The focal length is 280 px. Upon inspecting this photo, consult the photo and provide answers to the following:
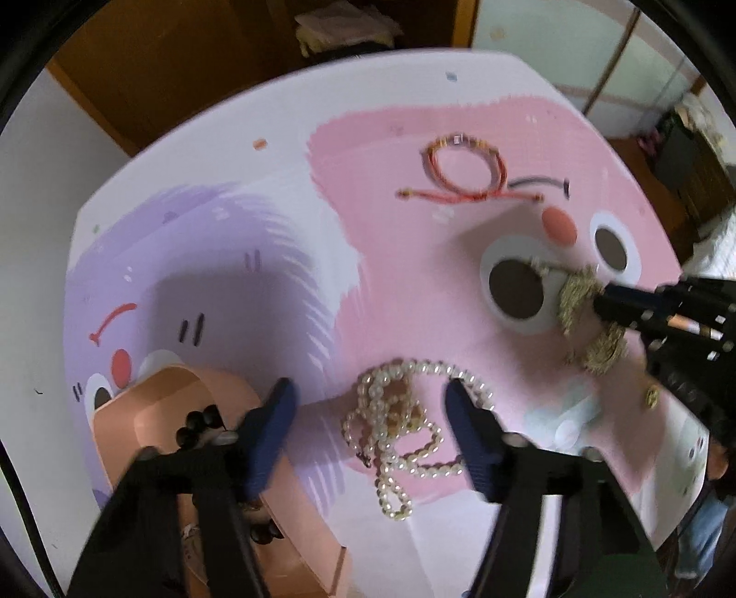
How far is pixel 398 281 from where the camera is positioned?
0.167 metres

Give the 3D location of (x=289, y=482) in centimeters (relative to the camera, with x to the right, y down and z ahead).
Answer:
(-4.2, 9.3, 13.1)

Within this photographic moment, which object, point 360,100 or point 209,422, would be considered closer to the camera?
point 209,422

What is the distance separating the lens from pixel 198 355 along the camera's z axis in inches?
6.50

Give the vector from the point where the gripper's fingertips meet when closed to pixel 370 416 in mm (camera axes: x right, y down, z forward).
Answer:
(3, 23, 20)

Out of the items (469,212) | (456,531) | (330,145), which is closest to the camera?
(456,531)

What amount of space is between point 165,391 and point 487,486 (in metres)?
0.184

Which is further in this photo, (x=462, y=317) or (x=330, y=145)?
(x=330, y=145)

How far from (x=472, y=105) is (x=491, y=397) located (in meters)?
0.254

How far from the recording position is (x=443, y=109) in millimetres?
201

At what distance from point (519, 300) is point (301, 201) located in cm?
15.9

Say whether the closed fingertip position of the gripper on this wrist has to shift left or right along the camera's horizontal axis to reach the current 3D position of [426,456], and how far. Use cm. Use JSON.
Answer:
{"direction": "right", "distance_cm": 3.4}

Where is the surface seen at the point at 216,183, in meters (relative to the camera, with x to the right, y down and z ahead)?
(-0.125, -0.108, 0.196)

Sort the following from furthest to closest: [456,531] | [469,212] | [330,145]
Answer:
[330,145]
[469,212]
[456,531]

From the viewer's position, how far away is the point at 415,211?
17.7cm

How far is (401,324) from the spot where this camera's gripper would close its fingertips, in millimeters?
46

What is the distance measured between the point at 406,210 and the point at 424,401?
0.120 metres

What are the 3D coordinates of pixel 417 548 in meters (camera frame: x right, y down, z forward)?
(0.032, 0.147, 0.129)

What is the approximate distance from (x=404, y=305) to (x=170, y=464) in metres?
0.140

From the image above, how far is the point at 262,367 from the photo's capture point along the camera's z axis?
161 millimetres

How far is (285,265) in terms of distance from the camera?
0.174 meters

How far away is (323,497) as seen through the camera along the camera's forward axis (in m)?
0.141

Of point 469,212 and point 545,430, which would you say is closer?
point 545,430

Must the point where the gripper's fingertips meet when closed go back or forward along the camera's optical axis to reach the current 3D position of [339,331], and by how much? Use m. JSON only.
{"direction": "forward", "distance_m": 0.032}

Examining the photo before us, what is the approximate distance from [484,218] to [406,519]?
0.652 feet

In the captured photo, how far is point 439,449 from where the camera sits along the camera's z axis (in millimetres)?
144

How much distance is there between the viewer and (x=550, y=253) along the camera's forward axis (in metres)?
0.166
